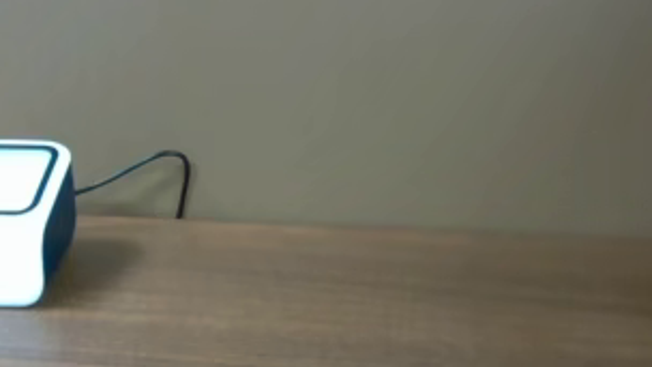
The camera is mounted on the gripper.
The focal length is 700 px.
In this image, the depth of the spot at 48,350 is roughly 42.8 centimeters.
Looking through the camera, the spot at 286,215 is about 63.6 centimeters away.
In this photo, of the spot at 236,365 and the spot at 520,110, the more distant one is the spot at 520,110.
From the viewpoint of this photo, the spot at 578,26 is 57.3 centimeters away.
